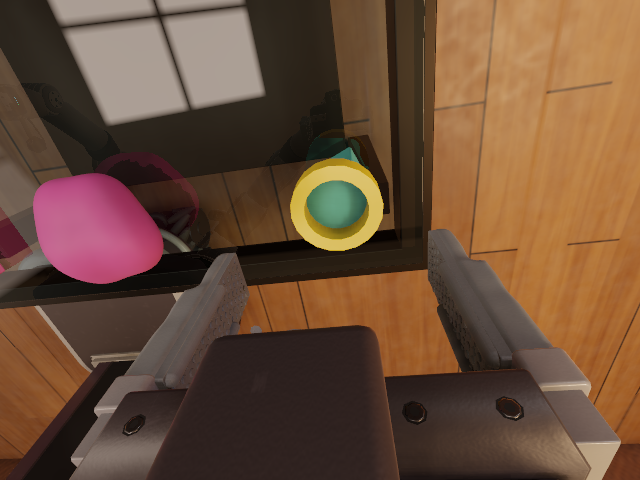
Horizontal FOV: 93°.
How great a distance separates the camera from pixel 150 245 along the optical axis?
31.6 cm

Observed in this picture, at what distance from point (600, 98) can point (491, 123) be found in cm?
22.7

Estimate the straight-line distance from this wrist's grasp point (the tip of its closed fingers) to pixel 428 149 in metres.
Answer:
0.256

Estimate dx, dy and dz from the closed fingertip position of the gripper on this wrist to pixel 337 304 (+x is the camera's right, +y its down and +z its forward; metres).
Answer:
(0.051, 0.200, 0.851)

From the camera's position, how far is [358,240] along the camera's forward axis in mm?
276

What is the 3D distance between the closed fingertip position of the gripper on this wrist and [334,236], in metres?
0.125

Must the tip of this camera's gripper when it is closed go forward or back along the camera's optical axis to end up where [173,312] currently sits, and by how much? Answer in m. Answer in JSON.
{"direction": "back", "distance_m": 0.039}

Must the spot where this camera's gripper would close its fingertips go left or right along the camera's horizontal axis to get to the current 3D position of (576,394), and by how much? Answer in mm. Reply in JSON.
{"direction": "right", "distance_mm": 51}

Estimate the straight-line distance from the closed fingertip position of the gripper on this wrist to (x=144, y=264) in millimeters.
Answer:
250

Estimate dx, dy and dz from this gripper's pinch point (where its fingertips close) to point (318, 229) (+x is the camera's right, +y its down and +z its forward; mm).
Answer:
(-8, -22, 125)

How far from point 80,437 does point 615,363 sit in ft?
5.220

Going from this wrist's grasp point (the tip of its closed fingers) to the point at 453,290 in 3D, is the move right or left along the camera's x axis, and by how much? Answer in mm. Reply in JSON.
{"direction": "right", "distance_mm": 41}

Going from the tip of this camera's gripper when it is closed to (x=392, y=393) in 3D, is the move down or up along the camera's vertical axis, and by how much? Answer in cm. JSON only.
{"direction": "down", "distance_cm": 2.0}

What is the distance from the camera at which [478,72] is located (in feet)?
2.177

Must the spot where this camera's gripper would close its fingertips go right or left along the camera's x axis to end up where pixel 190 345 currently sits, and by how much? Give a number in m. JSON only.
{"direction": "left", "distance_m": 0.050}

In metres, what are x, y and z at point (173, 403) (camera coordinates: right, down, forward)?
(-0.034, 0.038, 0.072)

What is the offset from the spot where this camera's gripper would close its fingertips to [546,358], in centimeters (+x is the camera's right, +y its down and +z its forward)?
(5.0, 1.6, -8.2)

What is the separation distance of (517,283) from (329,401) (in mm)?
1076

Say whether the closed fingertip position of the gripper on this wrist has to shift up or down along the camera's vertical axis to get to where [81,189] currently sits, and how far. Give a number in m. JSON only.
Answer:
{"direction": "up", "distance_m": 0.060}

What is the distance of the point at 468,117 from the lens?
27.91 inches
